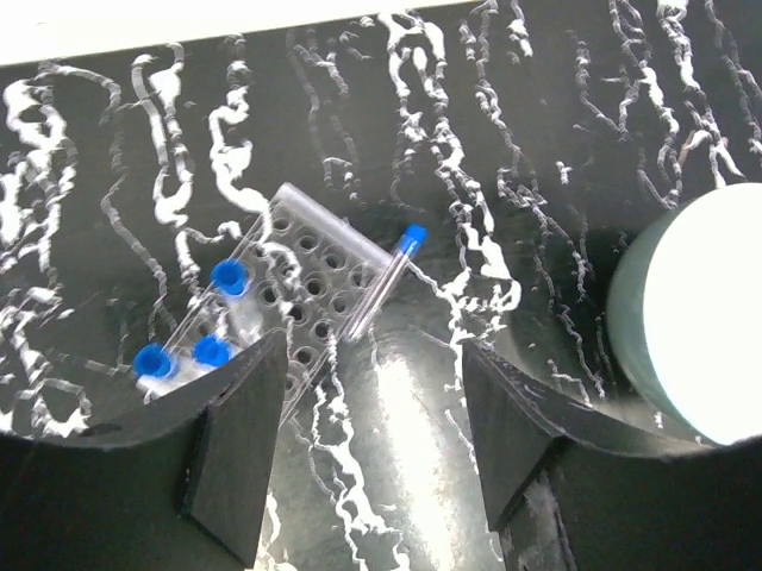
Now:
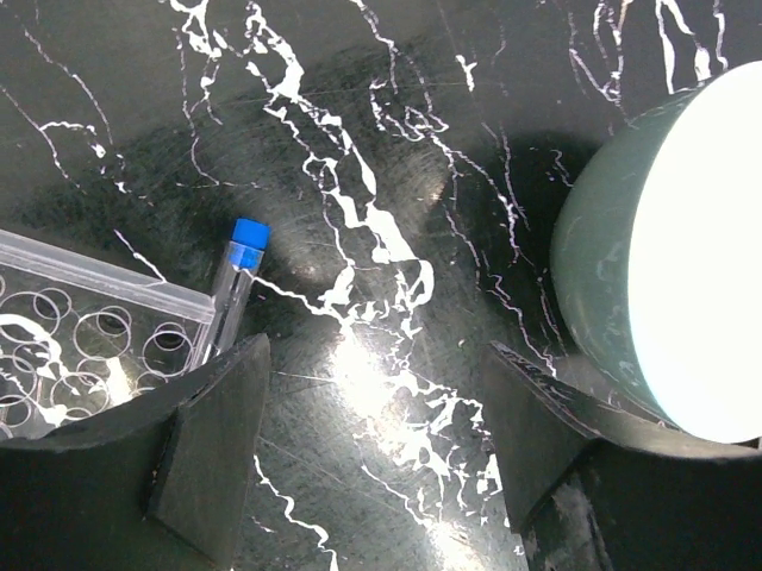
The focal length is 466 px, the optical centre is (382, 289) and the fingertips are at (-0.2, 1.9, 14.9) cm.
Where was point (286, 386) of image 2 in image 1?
[412, 335]
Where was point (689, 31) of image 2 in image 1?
[740, 173]
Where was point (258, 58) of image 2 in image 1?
[440, 144]
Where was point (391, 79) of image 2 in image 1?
[514, 167]
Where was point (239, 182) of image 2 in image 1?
[414, 206]
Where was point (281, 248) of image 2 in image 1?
[427, 249]
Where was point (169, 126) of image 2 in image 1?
[385, 170]
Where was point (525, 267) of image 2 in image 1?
[588, 306]
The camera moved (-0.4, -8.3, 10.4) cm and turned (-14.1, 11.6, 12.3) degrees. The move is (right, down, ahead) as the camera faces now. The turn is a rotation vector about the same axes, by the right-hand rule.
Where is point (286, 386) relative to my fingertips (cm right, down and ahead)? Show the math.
Match in image 1: (412, 335)
Lens distortion: small
With the camera's turn undone = (412, 335) rotated by (14.1, -11.6, -12.3) degrees = (314, 223)
Disparity in y = 223 - 386 = -163 px
Pixels from centre = 223 - 289 = -66 px
Depth = (focal length * move down - pixels from centre * move ahead) / disparity = (466 * (-8.3) - (-66) * 10.4) / (-163) = (-3867.8 - (-686.4)) / (-163) = -3181.4 / (-163) = 19.5 cm
Right of the camera = (x - centre x) * depth / focal length = (286 - 382) * 19.5 / 466 = -4.0 cm
Down from the camera = (y - centre y) * depth / focal length = (386 - 289) * 19.5 / 466 = 4.1 cm
Offset = (right, down, depth) - fingertips = (-4.0, 4.1, 19.5) - (-0.2, 1.9, 14.9) = (-3.8, 2.2, 4.6) cm
Between the fingers? no
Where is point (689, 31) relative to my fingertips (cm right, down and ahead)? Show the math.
Match in image 1: (740, 173)
Lens distortion: small
With the camera's turn undone = (740, 173) rotated by (14.1, -11.6, -12.3) degrees = (595, -2)
Disparity in x = 595 - 689 = -94 px
Pixels from centre = 595 - 382 = 213 px
Depth = (focal length * move right - pixels from centre * move ahead) / disparity = (466 * (-0.4) - 213 * 10.4) / (-94) = (-186.4 - 2215.2) / (-94) = -2401.6 / (-94) = 25.5 cm
Right of the camera: about 17.0 cm
Down from the camera: about -14.3 cm
Offset = (right, down, depth) - fingertips = (17.0, -14.3, 25.5) - (-0.2, 1.9, 14.9) = (17.2, -16.2, 10.6) cm
Between the fingers? no
